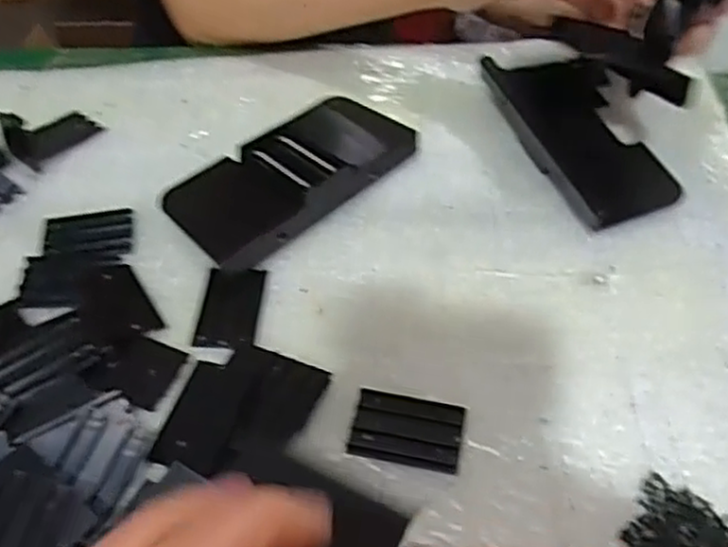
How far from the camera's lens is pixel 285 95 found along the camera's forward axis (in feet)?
1.815

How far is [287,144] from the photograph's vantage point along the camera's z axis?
0.458 m

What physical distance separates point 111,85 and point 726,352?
1.480ft

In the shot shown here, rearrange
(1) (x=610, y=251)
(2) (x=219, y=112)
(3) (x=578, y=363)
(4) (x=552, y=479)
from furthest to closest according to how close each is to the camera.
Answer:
(2) (x=219, y=112) > (1) (x=610, y=251) > (3) (x=578, y=363) > (4) (x=552, y=479)

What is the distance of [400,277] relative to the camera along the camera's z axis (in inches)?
16.63

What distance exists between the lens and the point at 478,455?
13.87 inches

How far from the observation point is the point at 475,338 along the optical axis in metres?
0.393

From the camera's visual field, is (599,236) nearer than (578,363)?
No

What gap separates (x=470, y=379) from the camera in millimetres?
378

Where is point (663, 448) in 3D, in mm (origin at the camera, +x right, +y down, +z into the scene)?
(145, 85, 354)

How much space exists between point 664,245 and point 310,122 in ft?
0.770

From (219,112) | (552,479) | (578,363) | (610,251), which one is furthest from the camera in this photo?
(219,112)

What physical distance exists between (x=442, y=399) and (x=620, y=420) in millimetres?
88

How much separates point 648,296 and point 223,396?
24.0cm

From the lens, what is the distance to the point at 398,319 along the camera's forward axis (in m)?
0.403

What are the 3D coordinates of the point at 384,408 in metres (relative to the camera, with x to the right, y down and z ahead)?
(0.010, 0.068, 0.366)

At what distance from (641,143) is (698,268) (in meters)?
0.100

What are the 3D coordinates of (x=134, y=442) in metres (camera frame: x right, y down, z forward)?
(-0.108, 0.080, 0.345)

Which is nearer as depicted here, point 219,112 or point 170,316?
point 170,316

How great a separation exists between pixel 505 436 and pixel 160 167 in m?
0.281

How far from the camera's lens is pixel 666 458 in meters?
0.351

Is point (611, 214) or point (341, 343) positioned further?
point (611, 214)

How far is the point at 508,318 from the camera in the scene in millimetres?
402
